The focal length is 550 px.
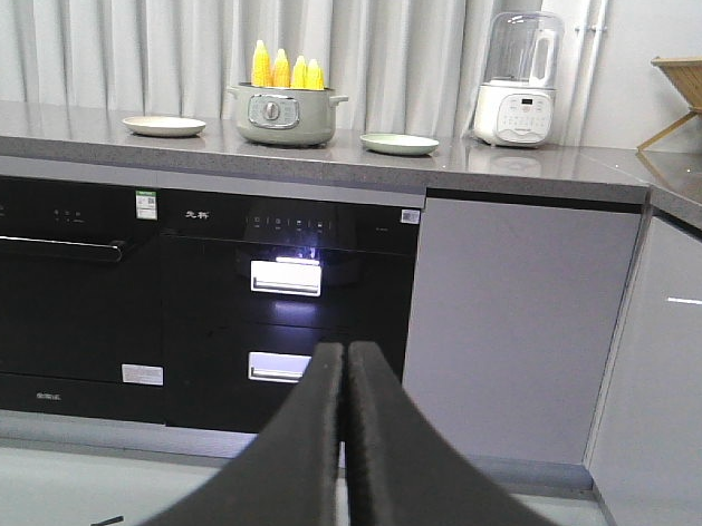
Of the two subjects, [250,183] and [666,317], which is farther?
[250,183]

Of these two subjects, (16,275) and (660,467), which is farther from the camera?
(16,275)

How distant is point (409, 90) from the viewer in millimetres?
1740

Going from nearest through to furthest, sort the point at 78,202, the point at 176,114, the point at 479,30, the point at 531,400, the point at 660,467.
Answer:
the point at 660,467
the point at 78,202
the point at 531,400
the point at 479,30
the point at 176,114

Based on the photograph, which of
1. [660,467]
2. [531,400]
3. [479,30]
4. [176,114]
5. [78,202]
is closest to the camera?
[660,467]

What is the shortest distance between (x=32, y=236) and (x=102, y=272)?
173 mm

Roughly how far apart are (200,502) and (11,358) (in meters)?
1.586

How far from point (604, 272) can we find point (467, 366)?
0.380 metres

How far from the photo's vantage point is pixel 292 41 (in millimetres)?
1715

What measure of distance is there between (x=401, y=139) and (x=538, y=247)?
46.5cm

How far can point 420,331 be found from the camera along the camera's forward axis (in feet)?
4.363

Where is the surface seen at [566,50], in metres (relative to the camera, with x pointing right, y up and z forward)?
(0.648, 0.641, 1.667)

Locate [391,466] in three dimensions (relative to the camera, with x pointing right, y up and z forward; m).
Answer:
(0.005, -0.026, 0.073)

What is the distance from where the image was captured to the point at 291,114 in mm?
1263

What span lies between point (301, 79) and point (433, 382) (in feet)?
2.739

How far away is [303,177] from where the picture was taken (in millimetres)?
1200

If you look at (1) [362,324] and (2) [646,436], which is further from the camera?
(1) [362,324]

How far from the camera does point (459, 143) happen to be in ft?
5.381

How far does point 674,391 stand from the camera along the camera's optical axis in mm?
1044

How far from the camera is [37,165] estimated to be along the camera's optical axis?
122.6 centimetres

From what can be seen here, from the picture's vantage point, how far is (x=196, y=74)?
5.740ft

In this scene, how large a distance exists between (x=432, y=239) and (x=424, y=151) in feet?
0.741

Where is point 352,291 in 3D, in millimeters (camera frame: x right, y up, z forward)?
(3, -67, 1304)
